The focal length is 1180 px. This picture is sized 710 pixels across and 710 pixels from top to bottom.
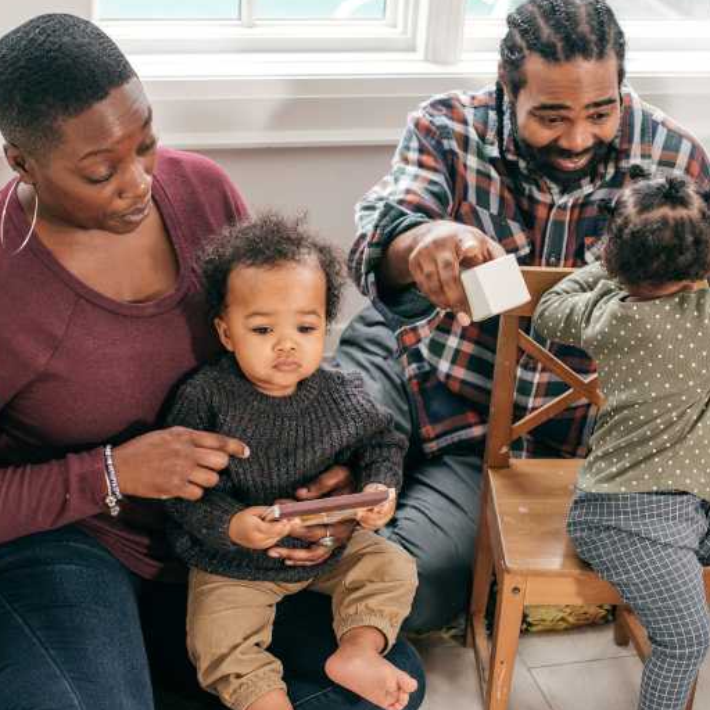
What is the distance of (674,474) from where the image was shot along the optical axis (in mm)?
1808

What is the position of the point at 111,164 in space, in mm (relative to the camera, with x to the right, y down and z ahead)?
(-323, -253, 1567)

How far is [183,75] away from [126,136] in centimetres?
102

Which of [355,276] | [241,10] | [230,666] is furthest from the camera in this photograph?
[241,10]

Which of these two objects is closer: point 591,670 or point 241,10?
point 591,670

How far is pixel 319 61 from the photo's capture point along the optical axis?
2699 mm

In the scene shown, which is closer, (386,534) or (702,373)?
(702,373)

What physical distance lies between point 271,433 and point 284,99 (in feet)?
3.46

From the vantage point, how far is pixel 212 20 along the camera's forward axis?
274cm

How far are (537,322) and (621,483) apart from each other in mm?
297

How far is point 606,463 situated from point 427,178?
633mm

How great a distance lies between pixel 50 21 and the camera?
1543 mm

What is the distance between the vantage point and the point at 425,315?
6.55 ft

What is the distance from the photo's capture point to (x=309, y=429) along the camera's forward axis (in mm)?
1778

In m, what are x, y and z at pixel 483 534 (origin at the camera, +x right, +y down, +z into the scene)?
(0.24, 0.33, 2.18)

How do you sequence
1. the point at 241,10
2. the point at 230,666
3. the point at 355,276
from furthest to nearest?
the point at 241,10, the point at 355,276, the point at 230,666

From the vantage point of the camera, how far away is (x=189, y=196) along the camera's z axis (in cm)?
184

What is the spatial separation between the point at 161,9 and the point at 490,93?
908 mm

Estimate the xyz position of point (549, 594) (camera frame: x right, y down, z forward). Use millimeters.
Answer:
(314, 385, 1899)

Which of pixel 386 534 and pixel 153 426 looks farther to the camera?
pixel 386 534

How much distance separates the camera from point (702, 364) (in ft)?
5.75

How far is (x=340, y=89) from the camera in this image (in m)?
2.62

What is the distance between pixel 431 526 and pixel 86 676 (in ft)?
2.75
